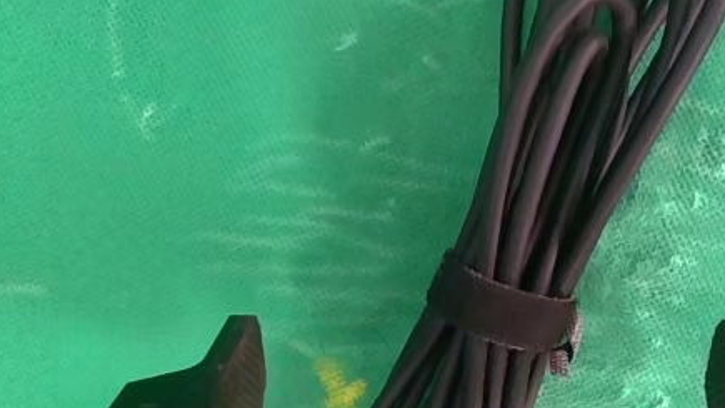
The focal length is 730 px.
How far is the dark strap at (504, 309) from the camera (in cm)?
14.5
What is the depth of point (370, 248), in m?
0.167
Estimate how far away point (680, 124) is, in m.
0.154
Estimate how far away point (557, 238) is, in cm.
14.2
